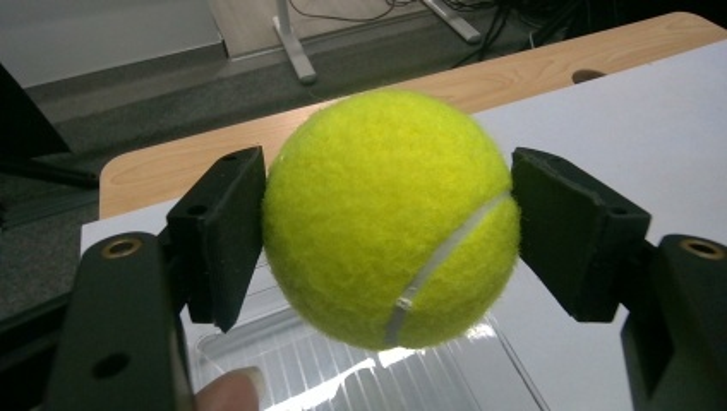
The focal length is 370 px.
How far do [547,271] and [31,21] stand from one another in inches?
77.06

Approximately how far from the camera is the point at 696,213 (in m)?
0.303

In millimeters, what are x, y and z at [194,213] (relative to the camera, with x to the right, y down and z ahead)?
(-35, 2, 77)

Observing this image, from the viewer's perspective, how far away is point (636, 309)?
0.073 meters

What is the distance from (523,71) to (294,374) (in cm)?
43.6

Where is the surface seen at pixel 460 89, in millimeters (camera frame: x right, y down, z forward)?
(115, -138, 441)

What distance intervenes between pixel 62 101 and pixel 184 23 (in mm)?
581

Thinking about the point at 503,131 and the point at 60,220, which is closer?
the point at 503,131

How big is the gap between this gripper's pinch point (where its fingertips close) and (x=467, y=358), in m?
0.172

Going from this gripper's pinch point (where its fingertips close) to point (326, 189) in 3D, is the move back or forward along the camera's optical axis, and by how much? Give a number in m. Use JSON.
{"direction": "back", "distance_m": 0.040}

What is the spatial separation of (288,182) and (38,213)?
1445mm

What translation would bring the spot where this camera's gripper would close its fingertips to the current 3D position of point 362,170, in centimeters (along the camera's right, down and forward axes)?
(-0.5, -0.2, -4.1)

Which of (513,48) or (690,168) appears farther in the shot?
(513,48)

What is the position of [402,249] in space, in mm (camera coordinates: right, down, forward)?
(7, 7, 64)

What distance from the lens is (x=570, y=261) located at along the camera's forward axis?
82mm

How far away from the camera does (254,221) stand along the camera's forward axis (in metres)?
0.096

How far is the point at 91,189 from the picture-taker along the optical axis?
3.920 ft

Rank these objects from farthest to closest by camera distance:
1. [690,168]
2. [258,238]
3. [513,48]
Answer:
[513,48], [690,168], [258,238]

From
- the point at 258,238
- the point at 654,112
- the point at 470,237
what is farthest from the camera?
the point at 654,112

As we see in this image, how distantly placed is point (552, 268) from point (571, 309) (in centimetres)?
1.0

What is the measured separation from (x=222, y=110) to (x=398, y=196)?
5.032 feet

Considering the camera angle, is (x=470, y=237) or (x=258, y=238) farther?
(x=258, y=238)

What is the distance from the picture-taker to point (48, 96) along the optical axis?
1.496 m

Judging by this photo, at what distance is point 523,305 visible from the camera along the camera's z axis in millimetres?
255

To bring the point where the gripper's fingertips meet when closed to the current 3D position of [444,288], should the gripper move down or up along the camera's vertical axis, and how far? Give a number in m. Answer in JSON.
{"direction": "down", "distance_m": 0.020}

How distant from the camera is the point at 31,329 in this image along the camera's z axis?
0.065m

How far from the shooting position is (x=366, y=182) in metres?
0.066
